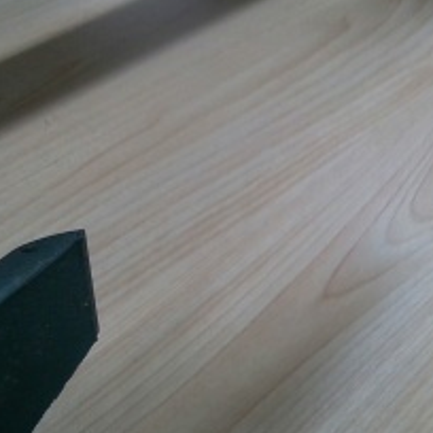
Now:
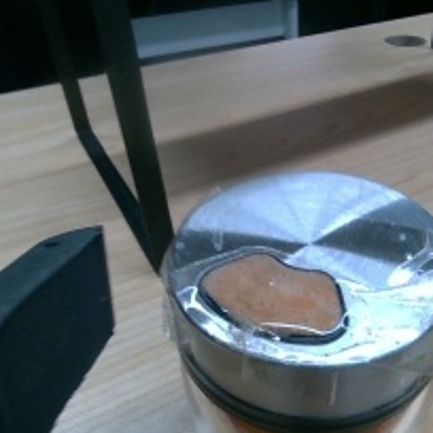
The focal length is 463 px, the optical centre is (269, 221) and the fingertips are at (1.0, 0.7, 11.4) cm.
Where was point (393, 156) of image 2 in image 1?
[139, 93]
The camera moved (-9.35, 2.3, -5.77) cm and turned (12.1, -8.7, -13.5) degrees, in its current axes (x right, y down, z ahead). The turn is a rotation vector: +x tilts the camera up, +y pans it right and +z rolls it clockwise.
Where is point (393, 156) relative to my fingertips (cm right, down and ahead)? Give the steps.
Same point in image 1: (139, 93)
Lens distortion: small
Corrected for the turn = (139, 93) rotated by (-12.1, 8.7, 13.5) degrees = (235, 178)
Shift in x = 235 - 393 = -158 px
Pixels from centre = 235 - 269 = -34 px
Depth = (focal length * move right - pixels from centre * move ahead) / shift = (463 * (-9.35) - (-34) * (-5.77)) / (-158) = (-4329.05 - 196.18) / (-158) = -4525.23 / (-158) = 28.6 cm
Right of the camera = (x - centre x) * depth / focal length = (393 - 269) * 28.6 / 463 = 7.7 cm
Down from the camera = (y - centre y) * depth / focal length = (156 - 221) * 28.6 / 463 = -4.0 cm
Offset = (right, down, depth) - fingertips = (7.7, -4.0, 28.6) - (1.0, 0.7, 11.4) = (6.7, -4.7, 17.2) cm
If I closed now, would that point be between the fingertips? no
